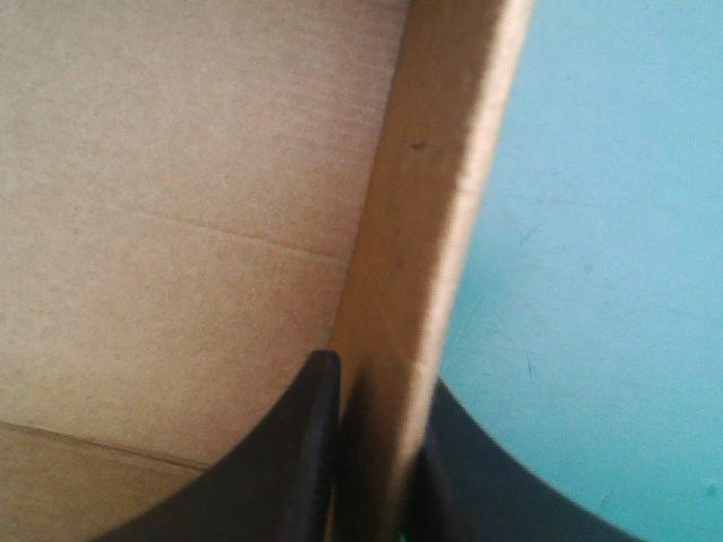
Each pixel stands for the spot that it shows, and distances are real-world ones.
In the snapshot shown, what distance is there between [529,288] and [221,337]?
0.100m

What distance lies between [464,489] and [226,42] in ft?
0.467

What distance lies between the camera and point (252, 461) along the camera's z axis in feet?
0.253

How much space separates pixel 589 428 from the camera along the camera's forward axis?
187mm

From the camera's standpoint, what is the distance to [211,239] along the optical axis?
0.575 ft

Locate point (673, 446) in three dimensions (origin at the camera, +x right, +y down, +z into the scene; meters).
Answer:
(0.105, 0.067, 0.188)

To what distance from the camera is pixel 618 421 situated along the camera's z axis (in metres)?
0.187

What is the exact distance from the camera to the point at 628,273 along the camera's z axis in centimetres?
18.0

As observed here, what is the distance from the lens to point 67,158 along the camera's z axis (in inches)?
6.78

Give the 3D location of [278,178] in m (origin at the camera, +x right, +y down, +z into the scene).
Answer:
(-0.025, -0.020, 0.172)

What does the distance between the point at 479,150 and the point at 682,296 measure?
0.446 ft

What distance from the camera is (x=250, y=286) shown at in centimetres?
17.7

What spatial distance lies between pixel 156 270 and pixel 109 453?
0.062 m

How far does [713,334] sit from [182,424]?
17.5cm

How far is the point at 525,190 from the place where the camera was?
17.6 centimetres

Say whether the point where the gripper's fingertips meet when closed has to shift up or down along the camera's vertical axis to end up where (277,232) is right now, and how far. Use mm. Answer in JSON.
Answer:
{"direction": "up", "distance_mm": 36}

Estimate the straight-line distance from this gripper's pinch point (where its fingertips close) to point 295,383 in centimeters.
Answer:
2.6

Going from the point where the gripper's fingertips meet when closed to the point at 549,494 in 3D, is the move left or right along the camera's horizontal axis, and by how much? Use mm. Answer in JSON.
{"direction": "right", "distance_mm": 22}

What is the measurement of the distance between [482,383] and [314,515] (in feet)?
0.389

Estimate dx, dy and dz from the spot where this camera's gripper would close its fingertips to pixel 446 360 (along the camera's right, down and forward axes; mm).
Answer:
(27, 6, 62)

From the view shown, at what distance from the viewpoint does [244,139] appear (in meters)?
0.171

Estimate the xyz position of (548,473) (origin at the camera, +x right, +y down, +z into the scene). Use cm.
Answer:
(6.3, 7.7, 19.0)
